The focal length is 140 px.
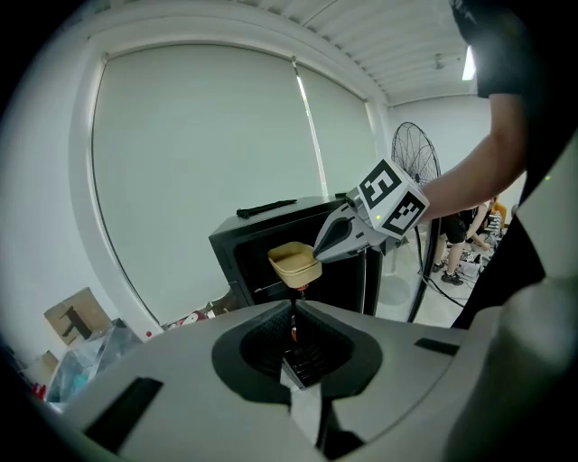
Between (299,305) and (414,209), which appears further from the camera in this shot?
(414,209)

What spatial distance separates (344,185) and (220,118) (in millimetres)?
1481

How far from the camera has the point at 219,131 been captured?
0.773 meters

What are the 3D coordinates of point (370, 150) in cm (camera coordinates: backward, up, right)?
(-201.2, 145.7, 141.9)

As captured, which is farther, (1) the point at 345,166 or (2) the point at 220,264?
(1) the point at 345,166

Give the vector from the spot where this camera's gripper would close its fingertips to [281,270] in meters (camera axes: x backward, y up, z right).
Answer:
(-0.200, -0.037, -0.031)

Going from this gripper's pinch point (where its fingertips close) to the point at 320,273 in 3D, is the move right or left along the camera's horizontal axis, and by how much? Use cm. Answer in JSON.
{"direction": "right", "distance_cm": 6.6}

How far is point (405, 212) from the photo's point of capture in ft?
0.439

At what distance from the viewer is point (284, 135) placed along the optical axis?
1075mm

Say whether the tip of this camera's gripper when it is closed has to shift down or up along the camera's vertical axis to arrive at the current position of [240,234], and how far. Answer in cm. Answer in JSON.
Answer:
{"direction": "up", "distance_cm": 4.9}

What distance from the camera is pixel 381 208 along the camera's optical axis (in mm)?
142

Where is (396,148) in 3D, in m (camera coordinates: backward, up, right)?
(-2.157, 1.742, 2.186)

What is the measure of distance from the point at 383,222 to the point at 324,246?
13.0 centimetres

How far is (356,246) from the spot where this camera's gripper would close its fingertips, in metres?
0.125

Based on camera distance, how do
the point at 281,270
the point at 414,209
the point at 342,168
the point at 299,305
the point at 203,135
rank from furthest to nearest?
the point at 342,168
the point at 203,135
the point at 281,270
the point at 414,209
the point at 299,305

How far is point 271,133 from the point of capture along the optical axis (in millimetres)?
1004

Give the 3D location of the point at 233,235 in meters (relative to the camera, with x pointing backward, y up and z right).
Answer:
(-0.250, -0.006, -0.111)

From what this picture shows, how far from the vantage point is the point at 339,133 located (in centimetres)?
147.9

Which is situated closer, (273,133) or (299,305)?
(299,305)

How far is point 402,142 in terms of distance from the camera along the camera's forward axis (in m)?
2.250

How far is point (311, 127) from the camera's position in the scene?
121.8cm

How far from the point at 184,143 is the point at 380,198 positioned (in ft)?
3.492

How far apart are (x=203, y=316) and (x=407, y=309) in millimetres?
1272

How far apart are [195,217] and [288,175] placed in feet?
2.675

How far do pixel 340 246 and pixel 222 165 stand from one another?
0.965 meters

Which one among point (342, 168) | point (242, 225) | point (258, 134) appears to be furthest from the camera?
point (342, 168)

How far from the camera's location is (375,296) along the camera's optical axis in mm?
390
